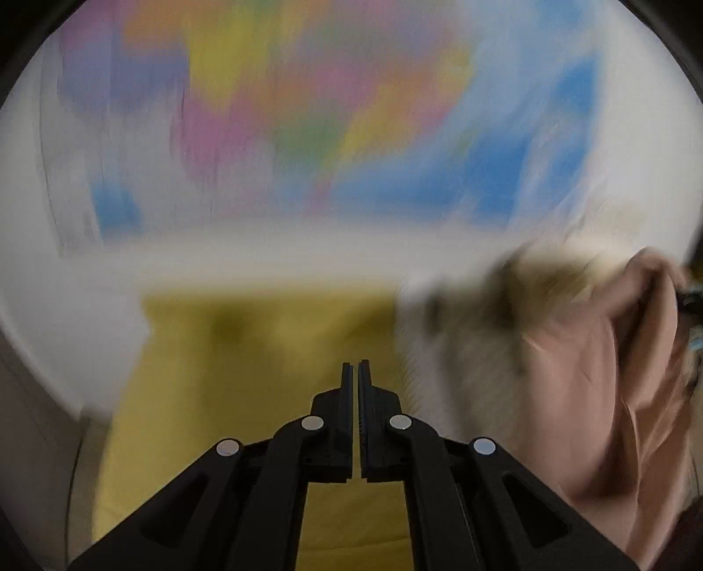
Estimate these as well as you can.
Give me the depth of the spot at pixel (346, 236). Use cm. approximately 32.5cm
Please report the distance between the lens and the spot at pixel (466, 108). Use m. approximately 0.217m
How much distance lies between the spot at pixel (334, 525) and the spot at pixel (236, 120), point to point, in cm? approximately 42.8cm
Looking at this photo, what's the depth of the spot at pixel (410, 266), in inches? approximately 14.0in
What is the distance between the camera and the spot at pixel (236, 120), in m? approximately 0.219m
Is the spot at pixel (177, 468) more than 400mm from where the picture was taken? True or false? false
